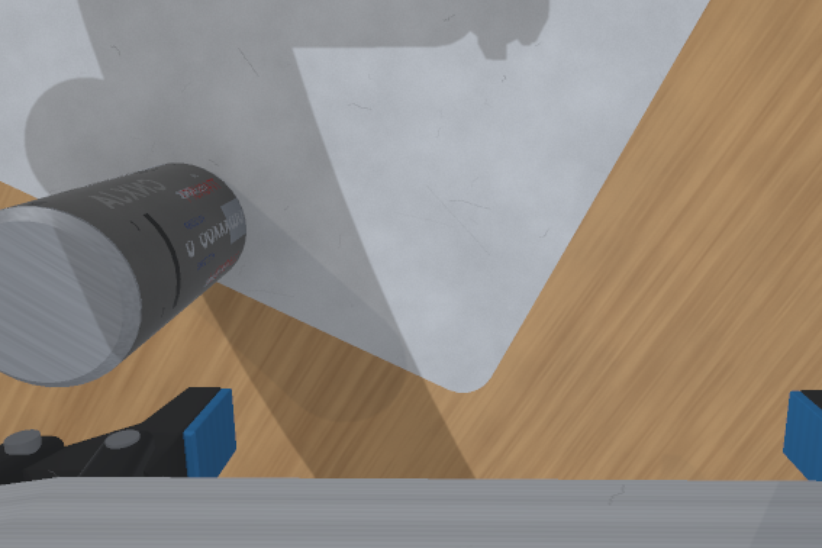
Guess how far the can at pixel (109,268) is from the lens. Use millimeters. No need to be exact.

about 207 mm

How far apart are the jaw tips and pixel (460,422)? Use millimeters. No need to be exact.

about 253 mm

How far do I shift left or right to line up with pixel (416,135)? Use millimeters. No need to be exact.

left by 34 mm

State the lateral offset of the can at pixel (109,268) with respect to the gripper tips. Use millimeters. No need to be exact.

left by 128 mm

What's the along-axis gap between the gripper tips and pixel (160,234)? Use millimeters. No need to be exact.

about 124 mm

Pixel (160,234) sideways from the fingers: how far? Use millimeters. No need to be exact.

left by 126 mm

